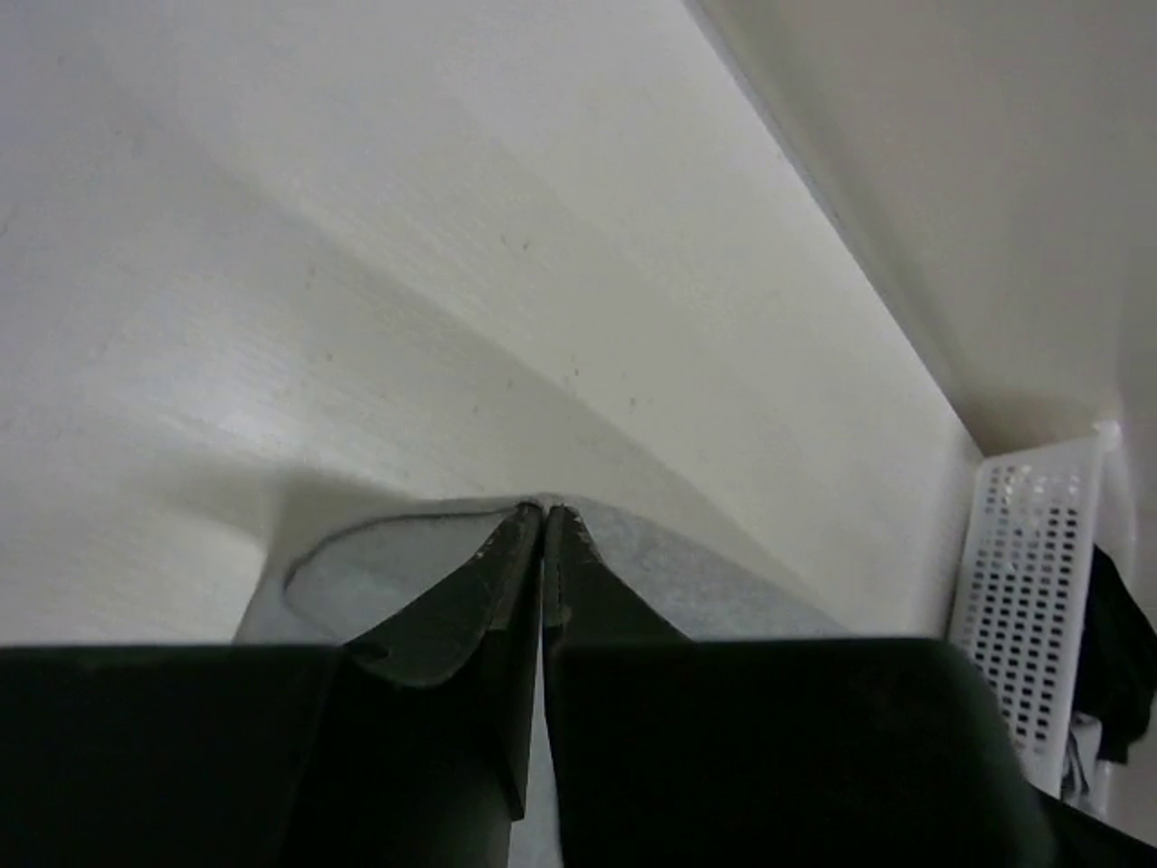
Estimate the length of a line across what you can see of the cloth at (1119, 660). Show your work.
Real span ≈ 15.1 cm
Endpoints: (1106, 759), (1128, 594)
Apparent span = sqrt((1128 - 1106)^2 + (759 - 594)^2) = 166 px
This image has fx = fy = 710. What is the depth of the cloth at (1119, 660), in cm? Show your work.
Distance = focal length * real span / apparent span = 710 * 15.1 / 166 = 64.6 cm
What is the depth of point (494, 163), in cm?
27.9
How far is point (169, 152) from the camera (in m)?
0.20
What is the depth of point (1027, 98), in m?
0.37
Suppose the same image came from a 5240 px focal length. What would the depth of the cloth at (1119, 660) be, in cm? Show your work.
Distance = focal length * real span / apparent span = 5240 * 15.1 / 166 = 476.7 cm
